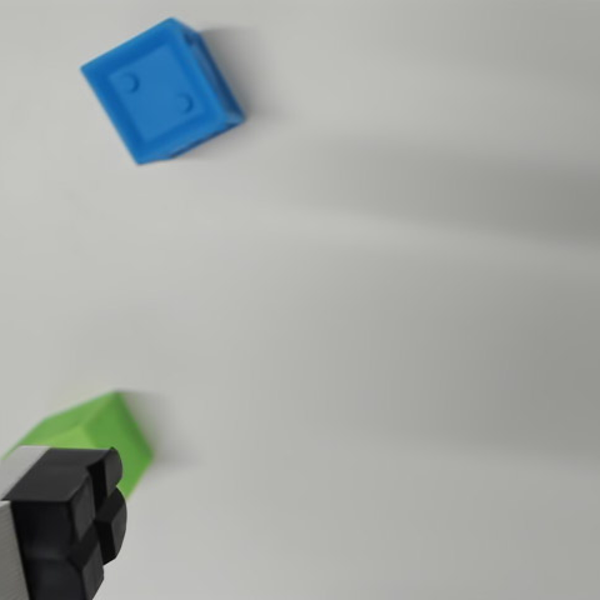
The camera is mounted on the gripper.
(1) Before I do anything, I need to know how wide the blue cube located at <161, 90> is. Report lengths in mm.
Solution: 61 mm
